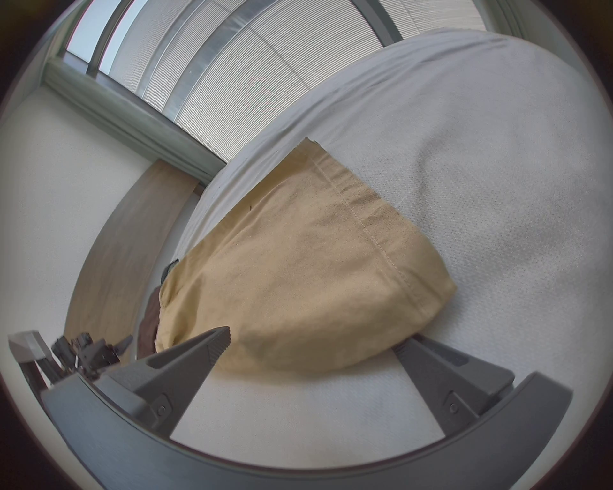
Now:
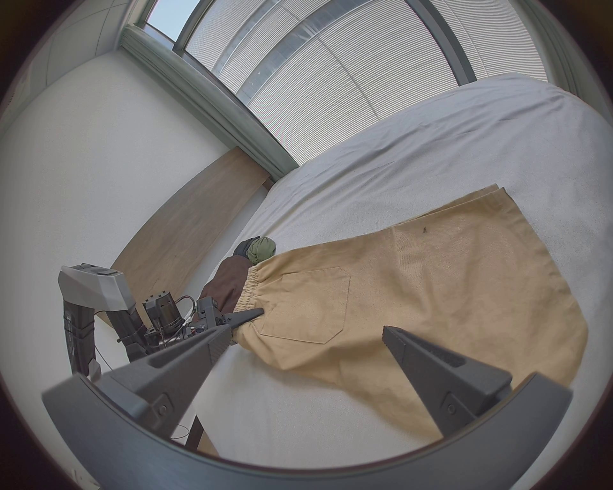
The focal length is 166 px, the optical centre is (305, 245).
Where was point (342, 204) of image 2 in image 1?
hidden
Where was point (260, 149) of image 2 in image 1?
[181, 156]
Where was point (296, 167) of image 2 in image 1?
[223, 167]
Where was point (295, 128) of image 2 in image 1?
[214, 125]
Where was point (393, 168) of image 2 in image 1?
[287, 149]
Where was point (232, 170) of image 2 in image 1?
[157, 186]
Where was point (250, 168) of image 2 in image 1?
[176, 179]
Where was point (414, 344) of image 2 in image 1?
on the gripper
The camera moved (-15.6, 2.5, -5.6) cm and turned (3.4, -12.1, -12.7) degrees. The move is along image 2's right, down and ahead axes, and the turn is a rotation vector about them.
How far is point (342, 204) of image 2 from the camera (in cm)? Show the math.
In image 1: hidden, so can't triangulate
Estimated depth ≈ 43.0 cm
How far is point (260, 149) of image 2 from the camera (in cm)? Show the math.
In image 1: (181, 156)
Lens distortion: too large to triangulate
Estimated depth ≈ 117.2 cm
